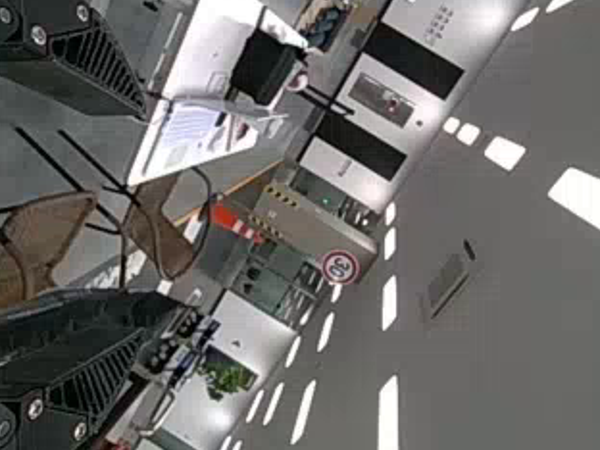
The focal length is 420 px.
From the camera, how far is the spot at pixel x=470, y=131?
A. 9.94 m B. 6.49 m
B.

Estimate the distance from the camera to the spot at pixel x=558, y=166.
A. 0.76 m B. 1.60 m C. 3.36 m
C.

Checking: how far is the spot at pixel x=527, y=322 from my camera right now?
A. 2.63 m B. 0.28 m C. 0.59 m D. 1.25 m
A.

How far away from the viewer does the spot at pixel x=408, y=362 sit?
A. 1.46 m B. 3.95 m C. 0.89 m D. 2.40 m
B.

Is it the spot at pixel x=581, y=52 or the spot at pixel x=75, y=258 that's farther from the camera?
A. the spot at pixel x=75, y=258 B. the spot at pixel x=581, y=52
B.

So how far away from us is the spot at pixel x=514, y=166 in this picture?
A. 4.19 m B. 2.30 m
A.

